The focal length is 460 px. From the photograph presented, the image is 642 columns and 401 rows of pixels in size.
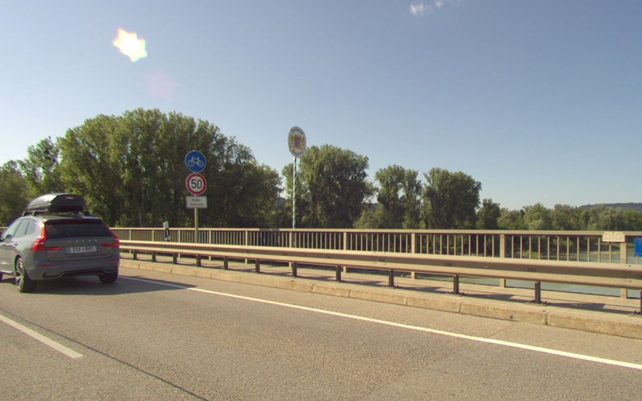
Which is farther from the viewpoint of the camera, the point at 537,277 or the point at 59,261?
the point at 59,261

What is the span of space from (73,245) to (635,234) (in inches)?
408

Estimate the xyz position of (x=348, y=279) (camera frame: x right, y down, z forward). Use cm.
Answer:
(56, 156, 936)

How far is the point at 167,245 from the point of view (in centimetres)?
1371

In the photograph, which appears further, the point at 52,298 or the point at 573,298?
the point at 52,298

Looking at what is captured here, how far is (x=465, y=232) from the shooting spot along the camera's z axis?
27.9ft

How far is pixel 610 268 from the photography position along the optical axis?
5532mm

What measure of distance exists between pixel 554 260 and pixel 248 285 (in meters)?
6.22

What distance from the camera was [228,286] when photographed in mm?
10086

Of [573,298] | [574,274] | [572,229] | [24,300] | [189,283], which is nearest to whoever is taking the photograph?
[574,274]

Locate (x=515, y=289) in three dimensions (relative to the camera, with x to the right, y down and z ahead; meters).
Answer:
(3.30, 1.46, 7.62)

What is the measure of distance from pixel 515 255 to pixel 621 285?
2474 mm

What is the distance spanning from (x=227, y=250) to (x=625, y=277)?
334 inches

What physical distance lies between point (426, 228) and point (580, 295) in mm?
3042

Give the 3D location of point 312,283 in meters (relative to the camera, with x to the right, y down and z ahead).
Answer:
(-0.16, 1.61, 9.23)

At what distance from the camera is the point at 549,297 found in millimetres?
6840

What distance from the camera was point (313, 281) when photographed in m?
9.30

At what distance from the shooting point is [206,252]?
39.6ft

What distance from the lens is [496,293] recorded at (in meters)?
7.38

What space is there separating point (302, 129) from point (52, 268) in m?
6.40

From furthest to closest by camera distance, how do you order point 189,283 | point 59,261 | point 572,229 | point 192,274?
point 192,274 → point 189,283 → point 59,261 → point 572,229

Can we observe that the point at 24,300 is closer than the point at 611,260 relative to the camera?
No

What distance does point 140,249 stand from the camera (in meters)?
14.7
